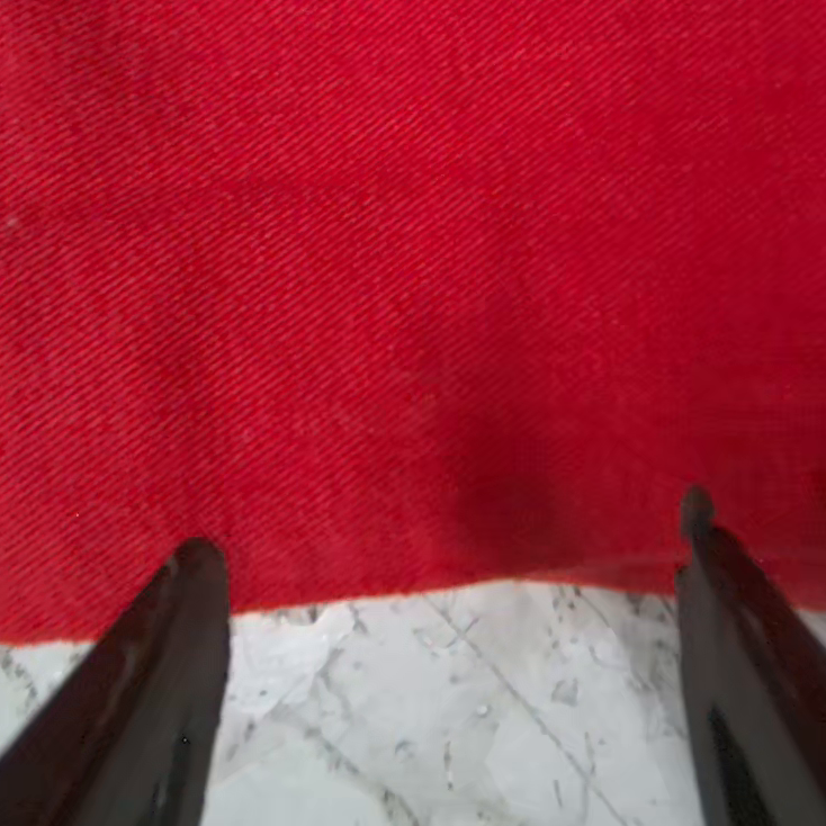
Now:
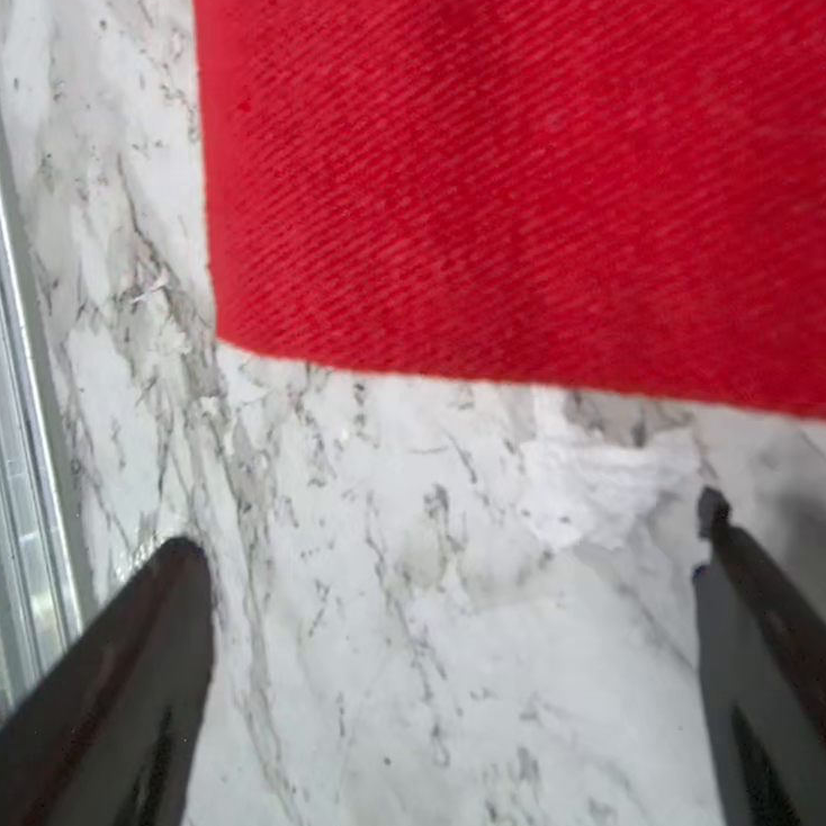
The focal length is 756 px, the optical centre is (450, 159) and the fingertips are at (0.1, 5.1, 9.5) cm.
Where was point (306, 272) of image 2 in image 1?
[64, 572]
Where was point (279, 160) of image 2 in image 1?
[35, 490]
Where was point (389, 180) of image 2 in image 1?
[130, 492]
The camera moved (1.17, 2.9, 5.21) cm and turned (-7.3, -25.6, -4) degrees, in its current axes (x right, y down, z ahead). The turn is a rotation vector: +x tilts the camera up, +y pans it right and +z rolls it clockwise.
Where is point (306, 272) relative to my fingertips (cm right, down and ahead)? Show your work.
Same point in image 1: (64, 572)
Lens distortion: small, but non-square pixels can throw off triangulation
Depth ≈ 9.7 cm
Right of the camera = (x - centre x) * depth / focal length = (306 - 450) * 9.7 / 756 = -1.8 cm
Down from the camera = (y - centre y) * depth / focal length = (272 - 159) * 9.7 / 756 = 1.4 cm
Offset = (right, down, depth) - fingertips = (-1.8, 1.4, 9.7) - (0.1, 5.1, 9.5) = (-1.9, -3.7, 0.2) cm
Is that point where the fingertips would close? no
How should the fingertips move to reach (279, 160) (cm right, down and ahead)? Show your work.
Same point in image 1: (35, 490)
Lens distortion: small, but non-square pixels can throw off triangulation
Depth ≈ 9.9 cm
Right of the camera = (x - centre x) * depth / focal length = (279 - 450) * 9.9 / 756 = -2.2 cm
Down from the camera = (y - centre y) * depth / focal length = (160 - 159) * 9.9 / 756 = 0.0 cm
Offset = (right, down, depth) - fingertips = (-2.2, 0.0, 9.9) - (0.1, 5.1, 9.5) = (-2.3, -5.1, 0.4) cm
Is that point where the fingertips would close? no
